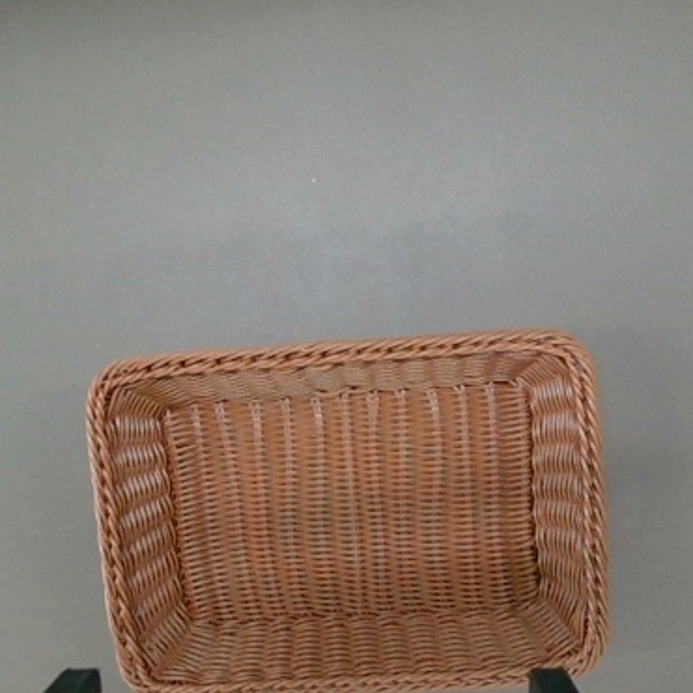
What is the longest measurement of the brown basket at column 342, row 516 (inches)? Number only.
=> 13.3
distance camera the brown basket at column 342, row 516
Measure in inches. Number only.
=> 21.5
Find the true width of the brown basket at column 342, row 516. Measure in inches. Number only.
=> 9.2
